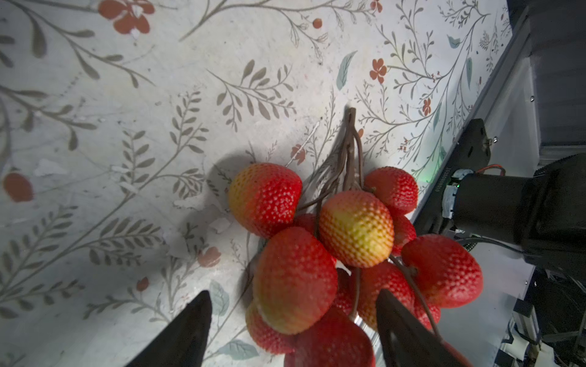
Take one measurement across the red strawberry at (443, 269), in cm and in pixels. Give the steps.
Actual size ≈ 3.1 cm
Edge pixels: (417, 285), (470, 254)
Size in the image = √((470 - 417)² + (285 - 254)²) = 61 px
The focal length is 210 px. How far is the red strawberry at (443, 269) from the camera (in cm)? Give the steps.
Distance from the camera = focal length · actual size / size in the image = 210 · 3.1 / 61 = 10.7 cm
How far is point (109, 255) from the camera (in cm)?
9.6
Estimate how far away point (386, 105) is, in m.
0.178
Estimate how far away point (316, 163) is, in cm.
14.9
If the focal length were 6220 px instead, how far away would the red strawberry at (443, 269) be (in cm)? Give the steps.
Distance from the camera = focal length · actual size / size in the image = 6220 · 3.1 / 61 = 316.1 cm
